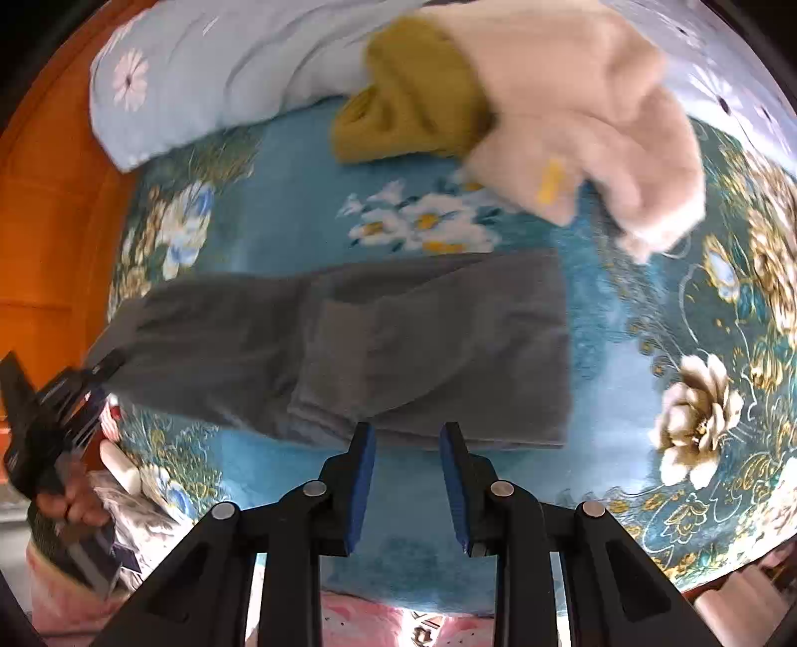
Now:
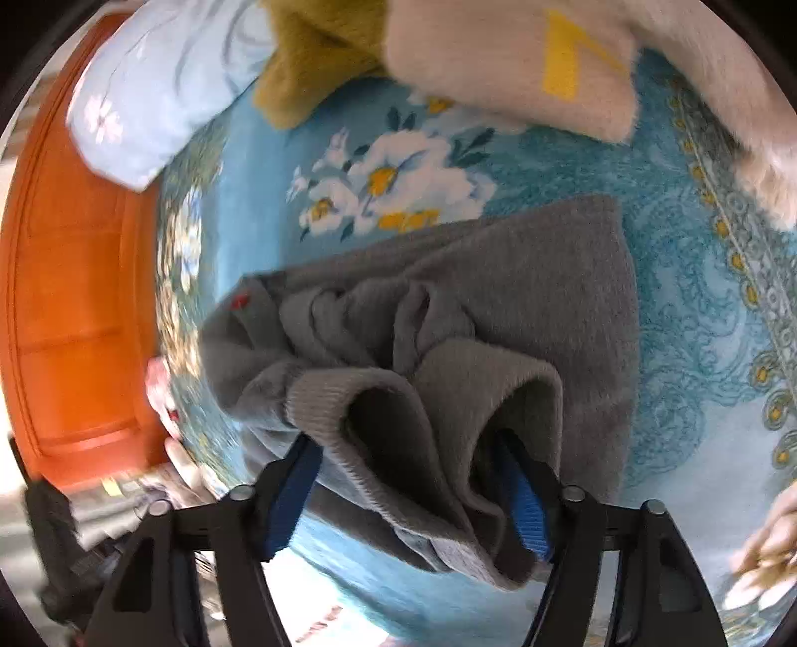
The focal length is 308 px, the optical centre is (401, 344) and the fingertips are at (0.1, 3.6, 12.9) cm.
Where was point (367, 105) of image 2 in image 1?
[418, 170]
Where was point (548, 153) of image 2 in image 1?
[528, 226]
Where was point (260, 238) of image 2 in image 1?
[300, 239]
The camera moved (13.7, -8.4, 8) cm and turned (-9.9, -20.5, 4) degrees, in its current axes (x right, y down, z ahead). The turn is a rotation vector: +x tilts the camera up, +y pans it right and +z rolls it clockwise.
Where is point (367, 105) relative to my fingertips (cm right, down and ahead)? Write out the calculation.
In image 1: (418, 170)
Lens distortion: too large to triangulate
Depth ~ 17.6 cm
Right of the camera ~ -2.5 cm
Down from the camera ~ -17.7 cm
Offset = (right, down, depth) - fingertips = (-2.5, -17.7, 17.6) - (0.1, 3.6, 12.9) = (-2.6, -21.3, 4.7) cm
Between the fingers? no
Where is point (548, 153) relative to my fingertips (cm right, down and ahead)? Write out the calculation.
In image 1: (528, 226)
Lens distortion: large, but it mostly cancels out here
Without the rotation = (528, 226) rotated by (9.9, 20.5, -4) degrees = (698, 98)
Shift in x = 698 - 548 = 150 px
Pixels from centre = 698 - 401 = 297 px
Depth = (focal length * move right - pixels from centre * move ahead) / shift = (308 * 13.7 - 297 * 8) / 150 = (4219.6 - 2376) / 150 = 1843.6 / 150 = 12.3 cm
Right of the camera ~ 7.6 cm
Down from the camera ~ -9.9 cm
Offset = (right, down, depth) - fingertips = (7.6, -9.9, 12.3) - (0.1, 3.6, 12.9) = (7.5, -13.5, -0.6) cm
Between the fingers? no
